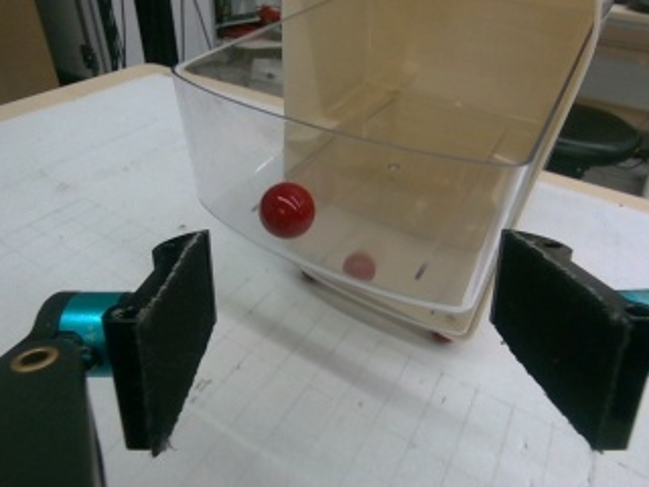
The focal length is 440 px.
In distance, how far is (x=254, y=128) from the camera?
0.466 feet

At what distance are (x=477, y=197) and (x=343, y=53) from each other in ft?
0.548

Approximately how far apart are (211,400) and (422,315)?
0.402 ft

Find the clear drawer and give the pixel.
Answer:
(366, 153)

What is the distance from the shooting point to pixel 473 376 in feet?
0.808

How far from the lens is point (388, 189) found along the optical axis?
13.2 cm

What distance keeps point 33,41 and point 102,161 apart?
157.2 cm

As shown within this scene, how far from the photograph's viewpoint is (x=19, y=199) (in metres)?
0.355

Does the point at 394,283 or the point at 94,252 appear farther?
the point at 94,252

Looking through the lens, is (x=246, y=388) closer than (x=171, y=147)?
Yes

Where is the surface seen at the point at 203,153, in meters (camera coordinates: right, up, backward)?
(-0.045, 0.033, -0.161)

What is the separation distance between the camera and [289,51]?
0.692 feet

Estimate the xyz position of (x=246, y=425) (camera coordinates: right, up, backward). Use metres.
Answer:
(-0.038, -0.089, -0.215)

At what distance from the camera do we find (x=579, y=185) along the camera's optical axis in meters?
0.427

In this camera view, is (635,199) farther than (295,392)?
Yes

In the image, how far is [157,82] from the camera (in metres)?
0.591

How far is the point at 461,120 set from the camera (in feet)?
1.027

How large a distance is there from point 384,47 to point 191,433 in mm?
262
